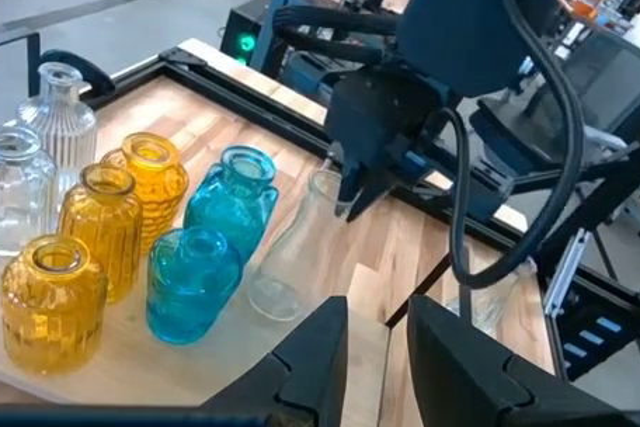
1. If my eyes are on the teal-blue vase at pixel (232,204) and I'm where the camera is, should I glance left or right to spot the amber vase at pixel (101,218)?
Left.
2. Which way must the camera pan, right or left, for the amber vase at pixel (101,218) to arrive at the middle of the frame?
Left.
3. To crop this photo so the teal-blue vase at pixel (232,204) is cut out but the amber-yellow vase at pixel (54,276) stays in, which side should be trimmed: left or right?
Right.
